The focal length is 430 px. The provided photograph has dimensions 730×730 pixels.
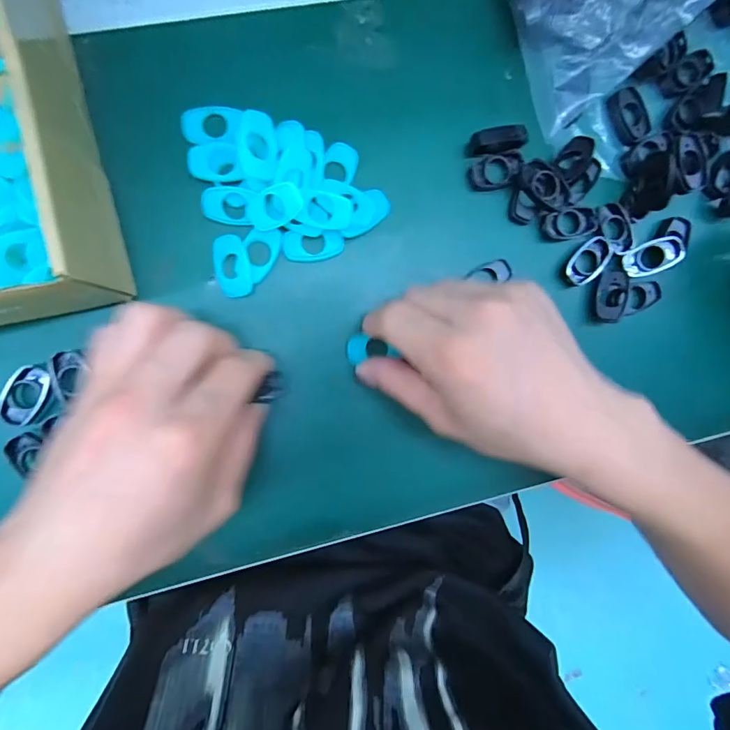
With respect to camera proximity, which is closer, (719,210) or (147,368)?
(147,368)

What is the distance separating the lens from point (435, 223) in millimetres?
256

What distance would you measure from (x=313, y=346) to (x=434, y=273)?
8.6 centimetres

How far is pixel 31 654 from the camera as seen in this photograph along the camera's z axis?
16.4cm

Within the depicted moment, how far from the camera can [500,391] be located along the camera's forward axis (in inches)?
7.11

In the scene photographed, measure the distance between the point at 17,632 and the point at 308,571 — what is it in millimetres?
179

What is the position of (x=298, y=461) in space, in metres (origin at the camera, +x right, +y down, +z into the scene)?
(-0.042, 0.061, 0.274)

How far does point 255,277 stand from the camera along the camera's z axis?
9.31 inches

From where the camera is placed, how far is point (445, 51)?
9.74 inches

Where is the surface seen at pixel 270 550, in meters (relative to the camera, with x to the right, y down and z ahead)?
(-0.057, 0.111, 0.260)

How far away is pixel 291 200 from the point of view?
22.0 cm

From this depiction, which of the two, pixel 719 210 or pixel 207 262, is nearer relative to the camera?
pixel 207 262

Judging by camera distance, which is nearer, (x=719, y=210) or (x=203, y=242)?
(x=203, y=242)

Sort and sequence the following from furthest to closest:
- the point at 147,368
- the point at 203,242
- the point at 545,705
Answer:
1. the point at 545,705
2. the point at 203,242
3. the point at 147,368

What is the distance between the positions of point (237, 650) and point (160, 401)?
18.6 centimetres

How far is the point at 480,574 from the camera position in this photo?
350mm

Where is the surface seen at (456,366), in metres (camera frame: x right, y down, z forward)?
(0.038, 0.000, 0.178)

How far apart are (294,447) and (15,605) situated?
0.147m

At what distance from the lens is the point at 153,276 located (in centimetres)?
23.1

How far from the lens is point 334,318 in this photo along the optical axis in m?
0.269

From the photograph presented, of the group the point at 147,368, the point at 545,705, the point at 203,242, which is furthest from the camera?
the point at 545,705

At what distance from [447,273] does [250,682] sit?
0.265 metres

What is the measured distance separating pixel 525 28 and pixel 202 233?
207 millimetres
